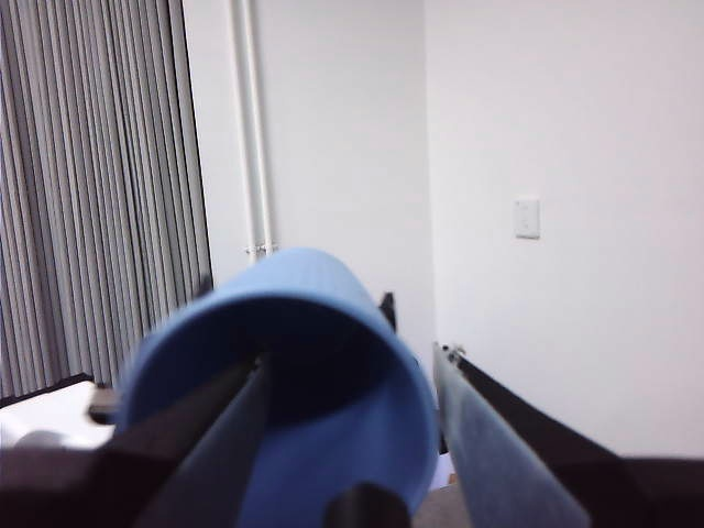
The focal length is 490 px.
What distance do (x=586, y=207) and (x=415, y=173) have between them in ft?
1.898

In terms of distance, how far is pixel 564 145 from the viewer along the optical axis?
1.042 meters

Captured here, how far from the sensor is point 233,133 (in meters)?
1.351

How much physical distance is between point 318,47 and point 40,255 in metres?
0.926

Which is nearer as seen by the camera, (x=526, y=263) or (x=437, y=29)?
(x=526, y=263)

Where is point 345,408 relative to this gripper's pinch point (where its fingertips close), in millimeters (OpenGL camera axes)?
(-6, -18, -37)

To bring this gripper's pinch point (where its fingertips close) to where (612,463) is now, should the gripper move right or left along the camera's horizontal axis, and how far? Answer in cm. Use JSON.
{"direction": "right", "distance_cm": 2.8}

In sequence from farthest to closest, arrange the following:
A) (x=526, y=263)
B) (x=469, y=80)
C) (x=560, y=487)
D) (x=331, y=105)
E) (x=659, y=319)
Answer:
1. (x=331, y=105)
2. (x=469, y=80)
3. (x=526, y=263)
4. (x=659, y=319)
5. (x=560, y=487)

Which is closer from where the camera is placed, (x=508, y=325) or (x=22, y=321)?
(x=508, y=325)

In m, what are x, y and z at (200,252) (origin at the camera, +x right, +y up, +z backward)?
(-0.449, 0.028, -1.395)

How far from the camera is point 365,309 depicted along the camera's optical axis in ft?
0.390

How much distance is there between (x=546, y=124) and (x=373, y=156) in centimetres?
50.8

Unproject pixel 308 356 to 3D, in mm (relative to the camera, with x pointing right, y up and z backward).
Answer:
(-20, -37, -194)

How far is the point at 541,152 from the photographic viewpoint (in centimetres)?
110.0

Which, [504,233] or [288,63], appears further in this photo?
[288,63]

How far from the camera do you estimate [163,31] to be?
1297mm

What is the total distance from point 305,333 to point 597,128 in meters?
0.962

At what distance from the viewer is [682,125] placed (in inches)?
32.39

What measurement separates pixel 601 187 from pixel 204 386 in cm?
101.0

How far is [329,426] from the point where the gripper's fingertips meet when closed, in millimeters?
41

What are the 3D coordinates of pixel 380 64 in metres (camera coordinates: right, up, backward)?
(0.055, 0.568, -1.423)

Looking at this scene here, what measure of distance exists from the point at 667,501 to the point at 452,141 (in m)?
1.388

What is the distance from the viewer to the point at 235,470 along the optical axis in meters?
0.085

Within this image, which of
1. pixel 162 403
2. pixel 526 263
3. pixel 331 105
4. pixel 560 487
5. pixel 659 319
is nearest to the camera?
pixel 560 487

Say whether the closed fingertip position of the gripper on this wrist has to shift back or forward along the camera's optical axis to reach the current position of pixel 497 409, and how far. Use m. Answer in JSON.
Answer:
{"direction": "back", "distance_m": 0.029}

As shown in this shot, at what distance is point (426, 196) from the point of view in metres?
1.484

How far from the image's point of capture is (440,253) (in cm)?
144.8
